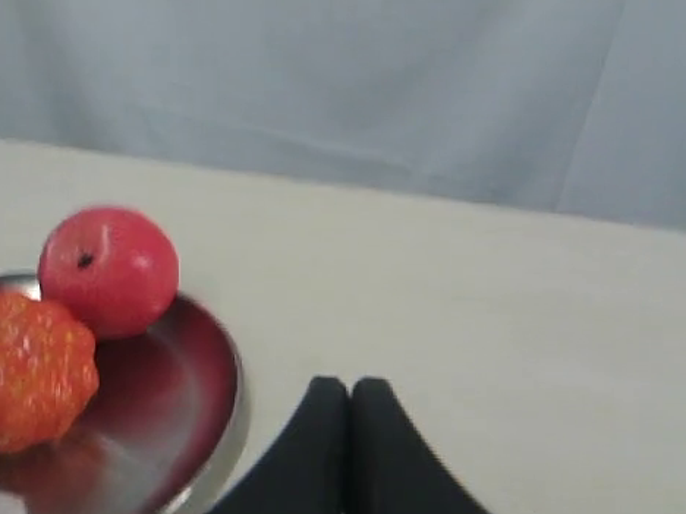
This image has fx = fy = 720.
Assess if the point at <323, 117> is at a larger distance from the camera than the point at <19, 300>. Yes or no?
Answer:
Yes.
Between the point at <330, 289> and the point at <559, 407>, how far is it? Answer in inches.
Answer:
7.5 inches.
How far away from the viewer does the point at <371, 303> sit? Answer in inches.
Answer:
21.5 inches.
